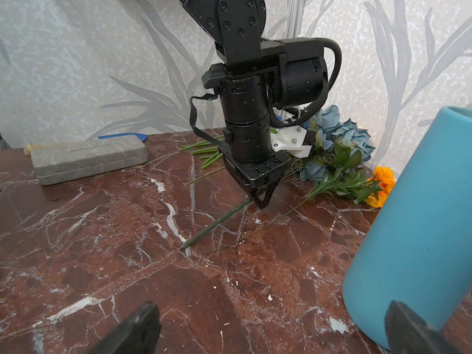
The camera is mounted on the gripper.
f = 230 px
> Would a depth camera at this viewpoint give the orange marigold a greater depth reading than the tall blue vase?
Yes
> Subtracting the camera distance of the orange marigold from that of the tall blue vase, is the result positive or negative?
Negative
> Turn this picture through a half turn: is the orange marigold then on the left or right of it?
Left
